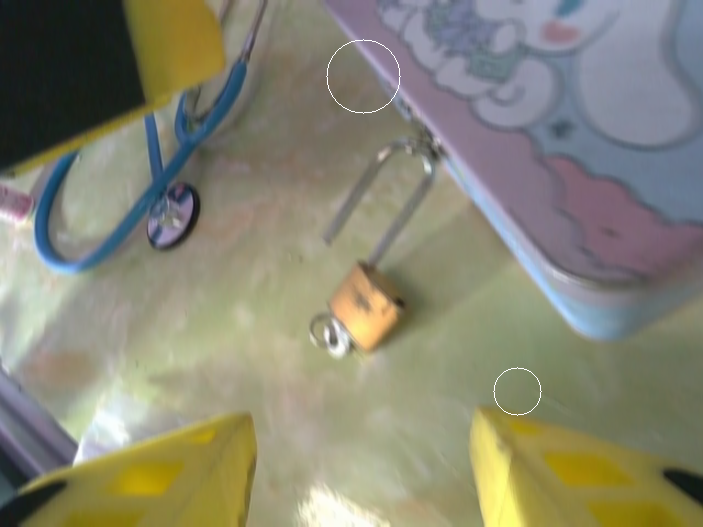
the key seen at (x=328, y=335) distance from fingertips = 10cm
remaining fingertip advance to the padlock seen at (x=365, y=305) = 8cm
